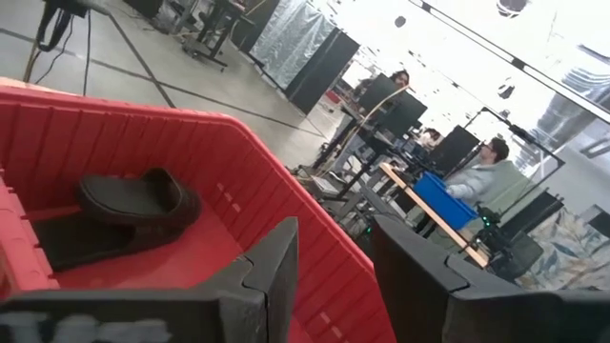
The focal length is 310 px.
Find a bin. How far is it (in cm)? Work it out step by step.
Position in the image: (450, 208)
Edge pixels: (420, 178), (466, 222)
Size in pixels = sqrt((466 - 420)^2 + (222 - 178)^2) = 64 px
Actual size ≈ 52.3 cm
Depth = focal length * actual size / size in pixels = 310 * 52.3 / 64 = 253.3 cm
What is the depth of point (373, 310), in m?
0.54
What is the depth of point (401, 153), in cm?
326.8
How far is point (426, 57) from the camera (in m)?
3.83
